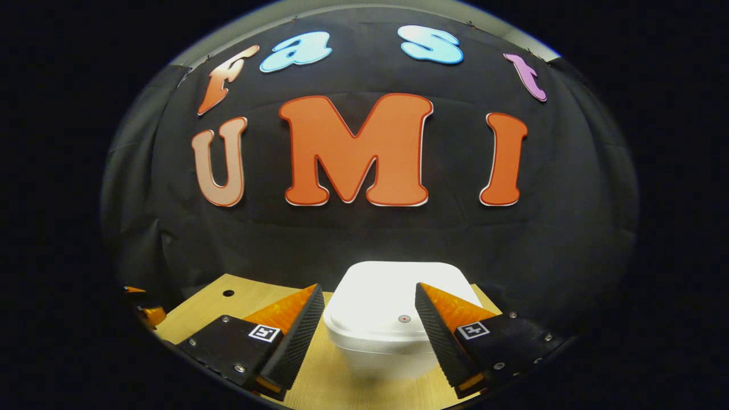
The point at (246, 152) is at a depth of 0.367 m.
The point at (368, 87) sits 0.314 m from the camera.
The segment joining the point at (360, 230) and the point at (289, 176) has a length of 0.225 m.
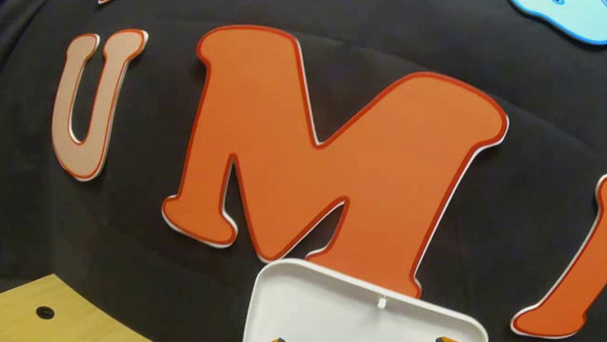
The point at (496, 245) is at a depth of 0.266 m.
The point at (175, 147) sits 0.339 m from the camera.
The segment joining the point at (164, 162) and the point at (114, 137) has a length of 0.113 m.
